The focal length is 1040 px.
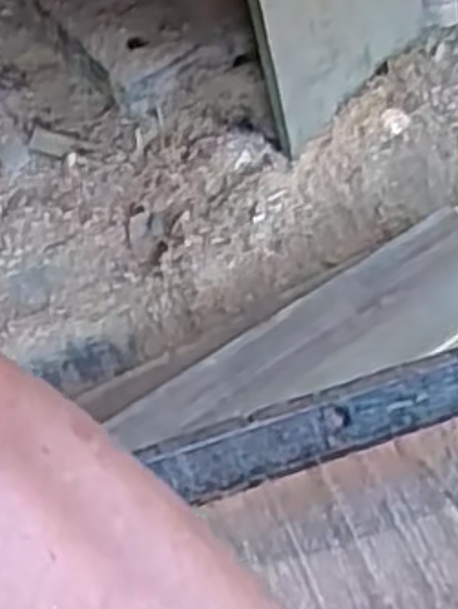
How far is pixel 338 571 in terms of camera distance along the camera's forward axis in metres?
0.467

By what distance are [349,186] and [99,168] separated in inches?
10.87

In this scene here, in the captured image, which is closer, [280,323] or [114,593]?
[114,593]

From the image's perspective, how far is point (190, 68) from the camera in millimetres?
1098

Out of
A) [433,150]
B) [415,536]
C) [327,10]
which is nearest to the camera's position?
[415,536]

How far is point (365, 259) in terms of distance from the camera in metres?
1.078

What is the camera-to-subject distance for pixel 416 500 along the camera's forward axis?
484 mm

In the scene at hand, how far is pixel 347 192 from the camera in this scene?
3.790ft

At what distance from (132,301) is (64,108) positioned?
24.7 centimetres

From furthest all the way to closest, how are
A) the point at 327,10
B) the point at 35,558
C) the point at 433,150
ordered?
the point at 433,150 > the point at 327,10 > the point at 35,558

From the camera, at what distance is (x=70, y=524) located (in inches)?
7.04

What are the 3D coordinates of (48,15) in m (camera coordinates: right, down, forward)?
(-0.201, -0.322, 1.128)

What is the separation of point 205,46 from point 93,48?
119 mm

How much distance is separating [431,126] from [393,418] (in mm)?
728

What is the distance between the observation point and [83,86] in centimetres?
115.2

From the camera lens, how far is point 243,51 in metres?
1.139

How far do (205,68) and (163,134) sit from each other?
0.086 meters

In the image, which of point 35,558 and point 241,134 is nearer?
point 35,558

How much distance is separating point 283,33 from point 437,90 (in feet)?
0.875

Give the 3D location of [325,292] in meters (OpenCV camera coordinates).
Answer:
(0.096, -0.013, 1.060)

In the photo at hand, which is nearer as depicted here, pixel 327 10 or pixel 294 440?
pixel 294 440

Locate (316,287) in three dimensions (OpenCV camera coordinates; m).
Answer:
(0.087, -0.019, 1.065)

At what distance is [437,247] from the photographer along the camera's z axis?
1.078 m
